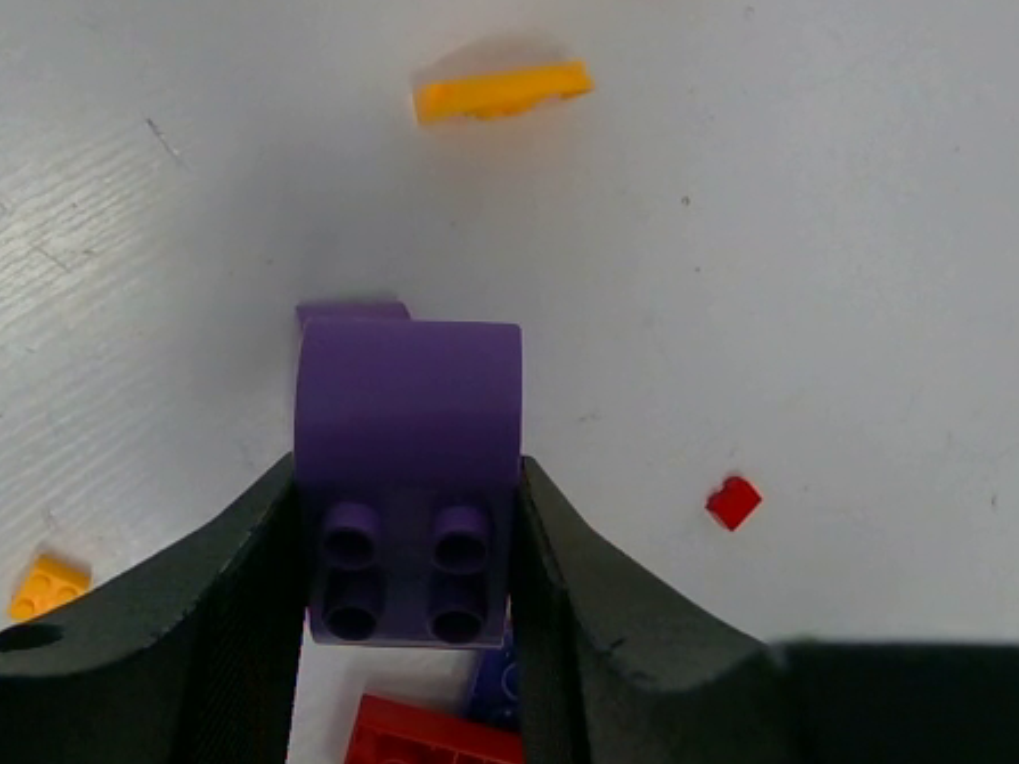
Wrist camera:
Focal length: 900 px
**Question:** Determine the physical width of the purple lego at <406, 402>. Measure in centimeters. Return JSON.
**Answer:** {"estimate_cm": 3.0}

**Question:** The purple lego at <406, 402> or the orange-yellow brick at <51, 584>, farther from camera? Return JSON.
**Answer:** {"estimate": "orange-yellow brick"}

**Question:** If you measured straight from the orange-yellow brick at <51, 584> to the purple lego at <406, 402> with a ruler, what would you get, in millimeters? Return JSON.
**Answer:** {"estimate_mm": 172}

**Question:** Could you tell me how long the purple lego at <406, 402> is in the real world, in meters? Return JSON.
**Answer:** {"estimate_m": 0.050}

